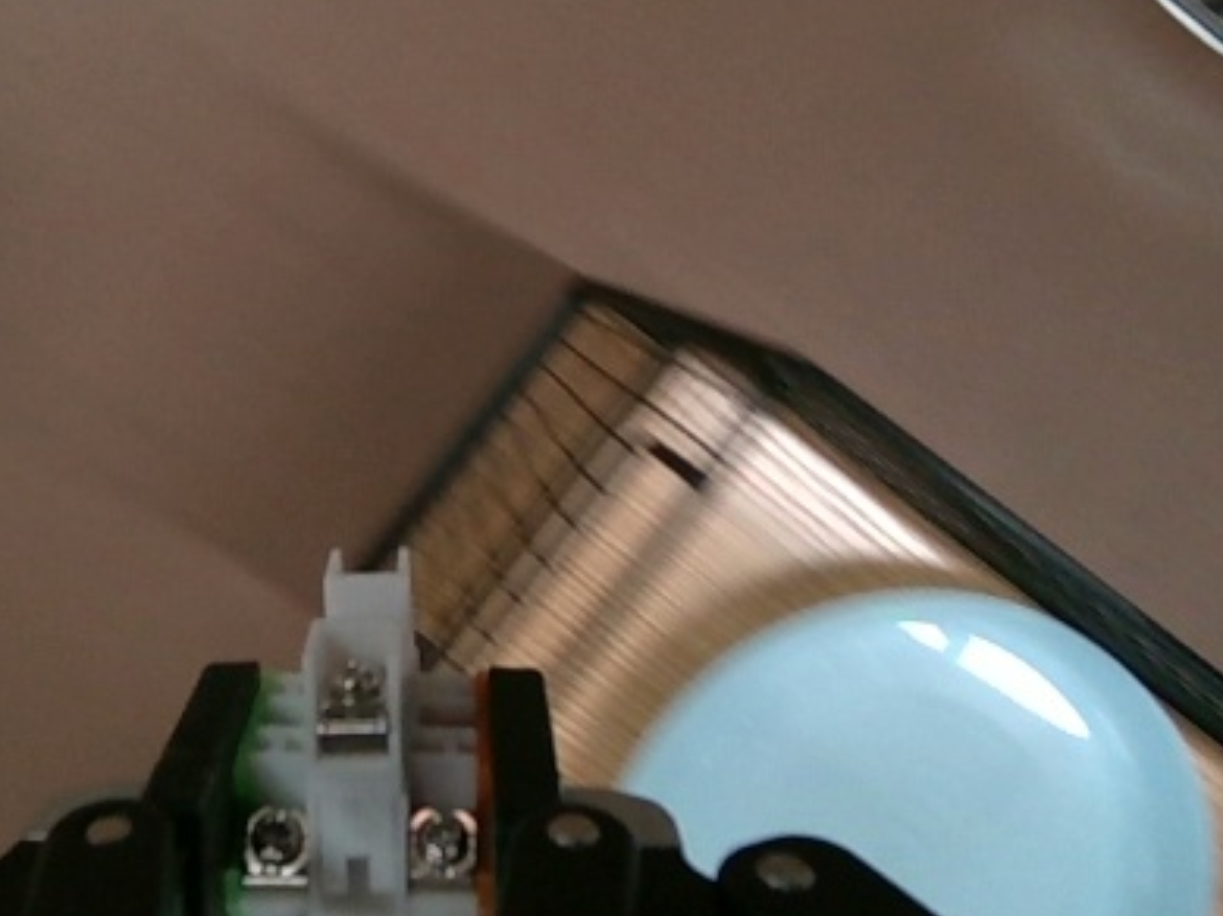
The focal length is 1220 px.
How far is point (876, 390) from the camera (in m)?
0.52
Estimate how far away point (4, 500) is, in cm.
50.0
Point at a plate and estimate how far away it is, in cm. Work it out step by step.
Pixel: (942, 732)
Opposite edges: (709, 672), (1216, 890)
Size in pixels = sqrt((1216 - 709)**2 + (890 - 672)**2) = 552 px
Actual size ~ 16.6 cm
Depth = focal length * actual size / size in pixels = 1220 * 16.6 / 552 = 36.7 cm
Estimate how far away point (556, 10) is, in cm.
49.3
